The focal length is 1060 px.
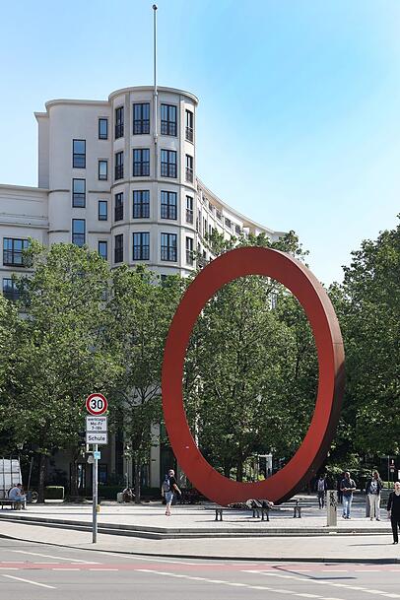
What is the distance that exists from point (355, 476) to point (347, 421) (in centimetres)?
1770

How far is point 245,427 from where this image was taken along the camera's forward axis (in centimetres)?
5600

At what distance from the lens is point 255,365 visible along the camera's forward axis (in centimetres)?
5666

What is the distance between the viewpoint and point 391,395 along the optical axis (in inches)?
1943

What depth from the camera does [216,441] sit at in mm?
56781

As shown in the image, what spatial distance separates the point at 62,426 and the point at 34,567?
3510 centimetres

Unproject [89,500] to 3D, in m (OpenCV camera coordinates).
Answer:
(-6.33, 11.42, 60.81)

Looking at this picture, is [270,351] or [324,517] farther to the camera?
[270,351]

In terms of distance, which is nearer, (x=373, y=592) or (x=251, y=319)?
(x=373, y=592)

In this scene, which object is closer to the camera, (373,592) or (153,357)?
(373,592)

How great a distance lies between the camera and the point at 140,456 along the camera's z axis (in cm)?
6100

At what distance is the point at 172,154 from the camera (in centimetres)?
7925

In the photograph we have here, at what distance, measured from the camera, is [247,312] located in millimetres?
57062

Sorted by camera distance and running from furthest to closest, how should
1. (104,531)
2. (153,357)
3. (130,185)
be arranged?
(130,185) > (153,357) > (104,531)

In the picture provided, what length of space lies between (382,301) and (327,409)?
15.9 m

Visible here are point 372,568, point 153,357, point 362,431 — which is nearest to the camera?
point 372,568

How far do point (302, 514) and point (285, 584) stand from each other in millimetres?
22382

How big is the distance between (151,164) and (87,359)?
81.6 feet

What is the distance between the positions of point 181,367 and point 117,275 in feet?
78.7

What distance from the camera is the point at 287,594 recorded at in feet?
56.2

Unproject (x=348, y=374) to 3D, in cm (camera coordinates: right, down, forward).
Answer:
(705, 356, 5059)

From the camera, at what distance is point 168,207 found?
79625 millimetres

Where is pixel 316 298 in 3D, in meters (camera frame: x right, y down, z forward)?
(4.04, -0.07, 36.88)
